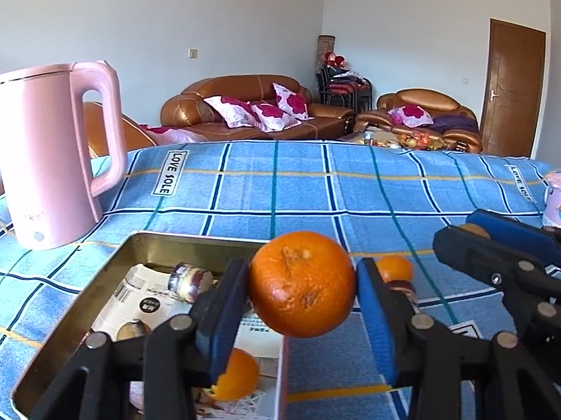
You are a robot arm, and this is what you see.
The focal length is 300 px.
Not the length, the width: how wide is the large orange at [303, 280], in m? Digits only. 0.041
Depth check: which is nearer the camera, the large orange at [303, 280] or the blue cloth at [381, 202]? large orange
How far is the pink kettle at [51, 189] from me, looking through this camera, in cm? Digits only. 25.2
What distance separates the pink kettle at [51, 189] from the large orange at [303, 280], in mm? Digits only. 329
